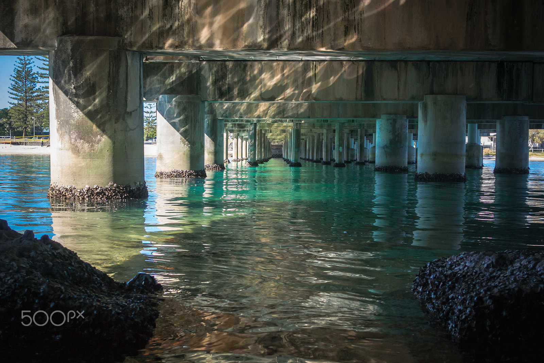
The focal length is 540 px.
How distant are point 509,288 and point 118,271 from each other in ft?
14.9

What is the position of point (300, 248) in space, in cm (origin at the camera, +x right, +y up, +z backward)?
(44, -105, -849)

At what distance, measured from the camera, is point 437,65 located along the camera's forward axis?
23.9 m

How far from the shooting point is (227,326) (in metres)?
4.75

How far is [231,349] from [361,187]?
64.9ft

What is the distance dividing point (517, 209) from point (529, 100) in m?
12.1

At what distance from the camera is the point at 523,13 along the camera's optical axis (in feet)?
47.5

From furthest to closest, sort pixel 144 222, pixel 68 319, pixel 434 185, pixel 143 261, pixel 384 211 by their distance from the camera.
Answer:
pixel 434 185 → pixel 384 211 → pixel 144 222 → pixel 143 261 → pixel 68 319

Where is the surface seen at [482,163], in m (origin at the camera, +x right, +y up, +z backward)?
(18.97, 1.59, -48.91)

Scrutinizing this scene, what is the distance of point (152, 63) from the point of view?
2417 centimetres

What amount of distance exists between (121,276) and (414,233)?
5.87 metres

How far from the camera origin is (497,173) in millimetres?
37875

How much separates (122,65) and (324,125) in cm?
4604

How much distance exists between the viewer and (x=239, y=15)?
14.6 meters

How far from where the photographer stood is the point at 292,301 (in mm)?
5555

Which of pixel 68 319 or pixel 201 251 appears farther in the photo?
pixel 201 251

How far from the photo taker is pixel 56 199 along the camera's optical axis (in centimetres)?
1495

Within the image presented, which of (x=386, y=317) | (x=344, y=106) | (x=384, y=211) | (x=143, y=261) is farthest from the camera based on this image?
(x=344, y=106)

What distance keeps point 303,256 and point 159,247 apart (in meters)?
2.32

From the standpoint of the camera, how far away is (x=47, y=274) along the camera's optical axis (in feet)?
14.9

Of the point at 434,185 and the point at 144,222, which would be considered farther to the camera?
the point at 434,185

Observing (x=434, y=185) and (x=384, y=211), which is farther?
(x=434, y=185)

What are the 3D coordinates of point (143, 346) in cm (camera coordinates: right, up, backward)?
(-102, -130, -428)
